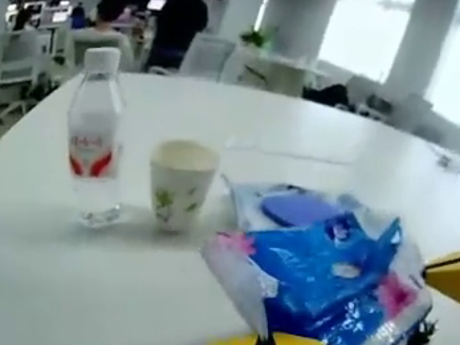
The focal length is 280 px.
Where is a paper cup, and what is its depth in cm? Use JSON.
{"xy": [180, 182], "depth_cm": 25.4}
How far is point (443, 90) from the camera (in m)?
2.186
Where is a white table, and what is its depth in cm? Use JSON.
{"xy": [29, 287], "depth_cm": 18.4}
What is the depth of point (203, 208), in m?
0.344
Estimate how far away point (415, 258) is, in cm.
16.5
